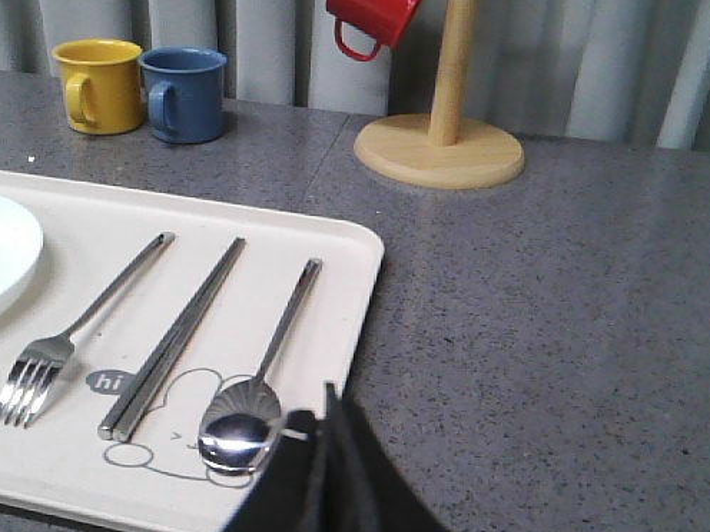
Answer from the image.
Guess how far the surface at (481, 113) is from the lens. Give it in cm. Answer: Approximately 71.7 cm.
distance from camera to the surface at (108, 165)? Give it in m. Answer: Maybe 0.566 m.
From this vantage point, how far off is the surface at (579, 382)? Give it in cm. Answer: The depth is 37.9 cm.
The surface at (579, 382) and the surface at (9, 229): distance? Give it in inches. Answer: About 14.3 in apart.
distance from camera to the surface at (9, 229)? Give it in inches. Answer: 17.9 in from the camera.
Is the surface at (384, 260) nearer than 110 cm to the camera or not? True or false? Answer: True
